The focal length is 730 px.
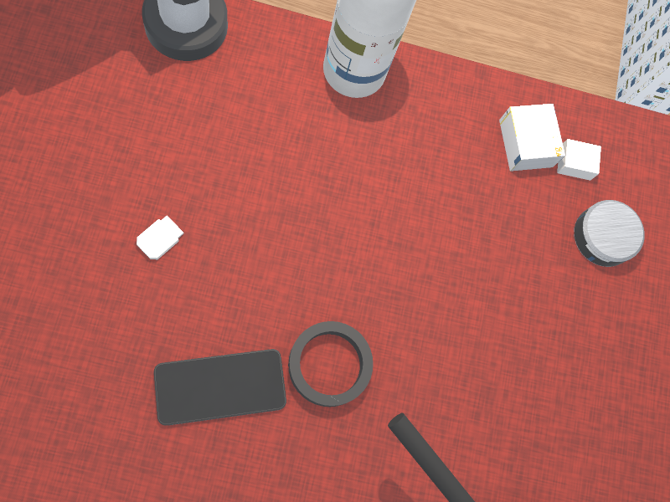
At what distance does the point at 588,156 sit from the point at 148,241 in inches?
23.21

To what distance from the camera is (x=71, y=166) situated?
3.025ft

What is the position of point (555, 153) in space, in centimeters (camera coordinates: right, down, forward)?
(29.1, -12.9, 96.6)

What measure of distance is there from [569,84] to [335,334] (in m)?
1.45

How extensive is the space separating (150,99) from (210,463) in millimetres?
469

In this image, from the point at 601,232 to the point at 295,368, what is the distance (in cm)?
43.6

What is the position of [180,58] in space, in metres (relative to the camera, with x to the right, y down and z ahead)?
(-0.205, -0.255, 0.971)

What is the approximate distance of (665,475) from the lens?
3.003ft

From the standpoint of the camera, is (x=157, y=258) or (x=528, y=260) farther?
(x=528, y=260)

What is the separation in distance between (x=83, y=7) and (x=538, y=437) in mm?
815

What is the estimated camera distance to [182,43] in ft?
3.11

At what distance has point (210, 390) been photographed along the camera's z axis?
0.86 meters

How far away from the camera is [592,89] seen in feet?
6.76

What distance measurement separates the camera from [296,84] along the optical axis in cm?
99.1

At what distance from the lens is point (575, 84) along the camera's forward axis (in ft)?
6.76

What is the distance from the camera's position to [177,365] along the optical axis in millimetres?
867

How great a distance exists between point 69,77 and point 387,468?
0.64m

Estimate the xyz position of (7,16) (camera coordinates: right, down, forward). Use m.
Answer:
(-0.432, -0.309, 0.964)

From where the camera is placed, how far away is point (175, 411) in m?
0.85
